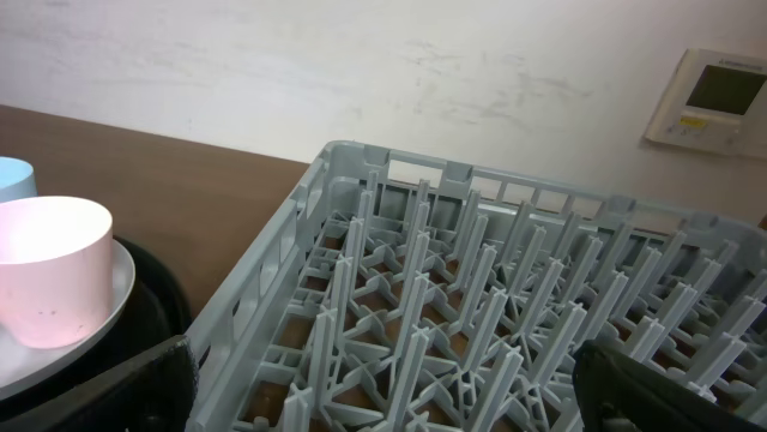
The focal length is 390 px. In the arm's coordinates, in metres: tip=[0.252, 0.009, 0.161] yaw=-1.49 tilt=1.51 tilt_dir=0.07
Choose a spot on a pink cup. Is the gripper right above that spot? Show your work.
Pink cup: at (54, 227)
Going straight down, the gripper lands: below the picture
Error right in the picture ≈ -0.219 m
Error up in the picture ≈ 0.168 m
Picture right, in the arm's axes = (cos(yaw), sin(yaw)) = (cos(-1.49), sin(-1.49)) = (0.081, -0.997)
Picture up, in the arm's axes = (-sin(yaw), cos(yaw)) = (0.997, 0.081)
Move = error right * picture right + error up * picture up = -0.219 * (0.081, -0.997) + 0.168 * (0.997, 0.081) = (0.150, 0.232) m
Goal = tip + move = (0.252, 0.009) + (0.150, 0.232) = (0.402, 0.241) m
Length of the move = sqrt(0.150^2 + 0.232^2) = 0.276 m
Lined up (within 0.02 m)? 0.276 >= 0.02, so no
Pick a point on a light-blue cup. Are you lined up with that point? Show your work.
Light-blue cup: at (19, 190)
Going straight down, the gripper lands: below the picture
Error right in the picture ≈ -0.252 m
Error up in the picture ≈ 0.186 m
Picture right, in the arm's axes = (cos(yaw), sin(yaw)) = (cos(-1.49), sin(-1.49)) = (0.081, -0.997)
Picture up, in the arm's axes = (-sin(yaw), cos(yaw)) = (0.997, 0.081)
Move = error right * picture right + error up * picture up = -0.252 * (0.081, -0.997) + 0.186 * (0.997, 0.081) = (0.165, 0.266) m
Goal = tip + move = (0.252, 0.009) + (0.165, 0.266) = (0.417, 0.275) m
Length of the move = sqrt(0.165^2 + 0.266^2) = 0.313 m
Lined up (within 0.02 m)? 0.313 >= 0.02, so no
